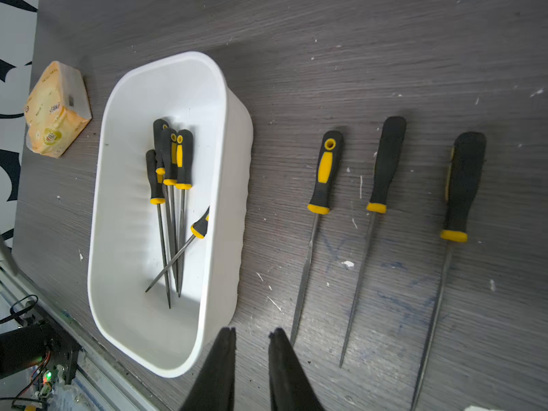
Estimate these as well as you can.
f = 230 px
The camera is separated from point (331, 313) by 7 in.
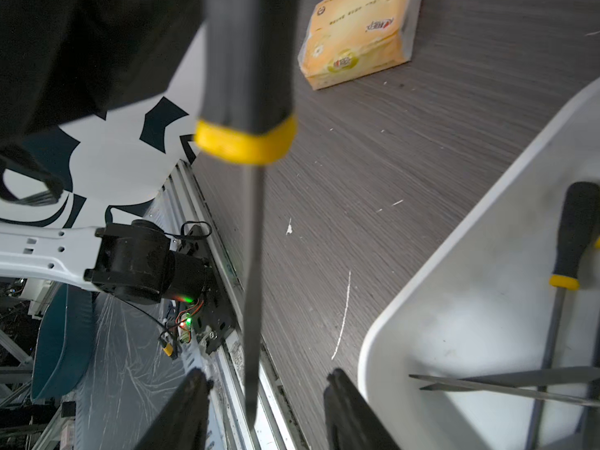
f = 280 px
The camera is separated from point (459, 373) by 8 in.
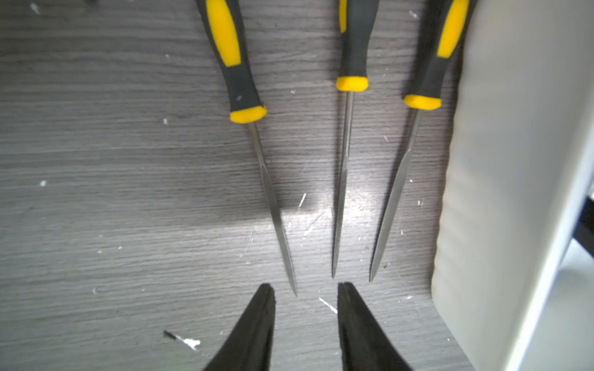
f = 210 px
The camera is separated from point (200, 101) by 4 in.
